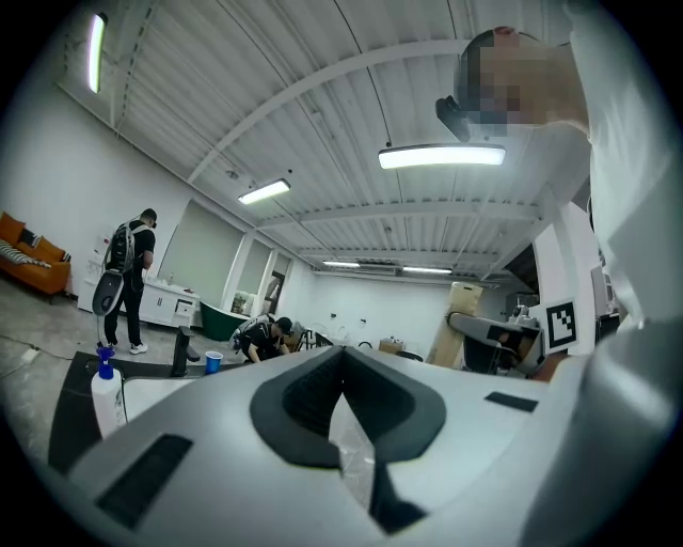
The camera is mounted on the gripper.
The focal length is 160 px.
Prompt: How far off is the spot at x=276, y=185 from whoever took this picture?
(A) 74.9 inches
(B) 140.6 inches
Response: (A)

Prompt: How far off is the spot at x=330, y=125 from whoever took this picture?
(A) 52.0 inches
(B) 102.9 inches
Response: (A)

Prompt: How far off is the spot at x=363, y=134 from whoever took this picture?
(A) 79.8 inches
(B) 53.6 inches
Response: (B)

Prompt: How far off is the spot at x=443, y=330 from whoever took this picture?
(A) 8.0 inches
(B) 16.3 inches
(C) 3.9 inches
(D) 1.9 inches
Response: (A)

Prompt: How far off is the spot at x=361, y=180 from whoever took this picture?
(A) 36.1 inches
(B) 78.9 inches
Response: (B)

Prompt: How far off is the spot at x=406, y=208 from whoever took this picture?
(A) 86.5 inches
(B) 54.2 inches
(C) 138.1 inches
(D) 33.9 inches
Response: (A)

